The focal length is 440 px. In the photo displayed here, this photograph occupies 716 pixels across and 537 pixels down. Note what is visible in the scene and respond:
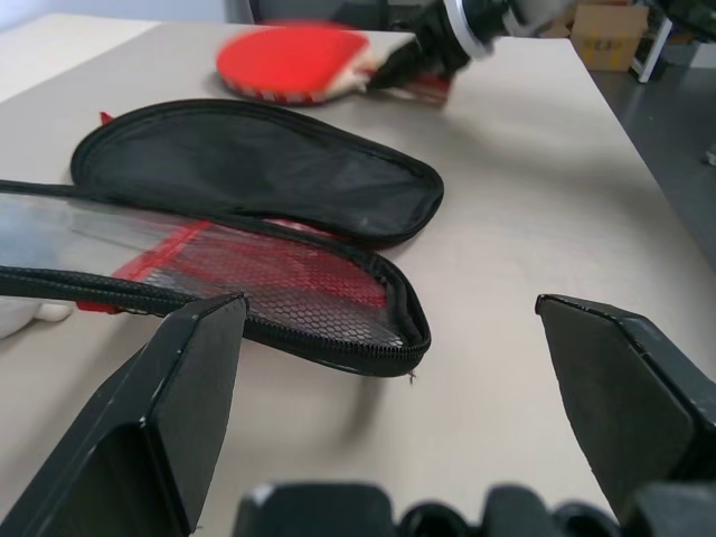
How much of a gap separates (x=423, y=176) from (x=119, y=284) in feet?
0.805

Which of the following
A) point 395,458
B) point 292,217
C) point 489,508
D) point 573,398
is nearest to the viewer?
point 489,508

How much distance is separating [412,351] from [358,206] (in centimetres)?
17.0

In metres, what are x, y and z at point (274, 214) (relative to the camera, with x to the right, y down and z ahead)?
(-0.054, -0.037, 0.286)

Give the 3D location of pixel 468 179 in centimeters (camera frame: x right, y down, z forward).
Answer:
(8.5, -7.1, 34.2)

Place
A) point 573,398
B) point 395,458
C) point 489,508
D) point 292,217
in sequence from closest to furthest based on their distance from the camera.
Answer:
1. point 489,508
2. point 573,398
3. point 395,458
4. point 292,217

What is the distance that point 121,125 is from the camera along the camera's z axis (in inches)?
14.74

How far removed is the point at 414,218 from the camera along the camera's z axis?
29.7 centimetres

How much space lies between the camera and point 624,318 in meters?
0.077

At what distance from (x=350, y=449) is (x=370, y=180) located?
20.9 centimetres

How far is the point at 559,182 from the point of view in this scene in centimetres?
34.0

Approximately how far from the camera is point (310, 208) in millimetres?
302

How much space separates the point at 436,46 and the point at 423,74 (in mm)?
38

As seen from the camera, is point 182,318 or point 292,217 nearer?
point 182,318

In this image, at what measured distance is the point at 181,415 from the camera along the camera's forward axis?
6.6 centimetres

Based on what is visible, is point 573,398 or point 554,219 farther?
point 554,219

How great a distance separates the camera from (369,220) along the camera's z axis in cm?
29.5

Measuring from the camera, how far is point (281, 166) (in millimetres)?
352

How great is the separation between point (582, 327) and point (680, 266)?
23.8 centimetres

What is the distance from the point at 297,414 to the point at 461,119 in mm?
331

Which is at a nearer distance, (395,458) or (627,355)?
(627,355)

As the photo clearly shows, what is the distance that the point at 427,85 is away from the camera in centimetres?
42.8

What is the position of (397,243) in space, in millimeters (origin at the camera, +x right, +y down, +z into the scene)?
(25, -18, 284)
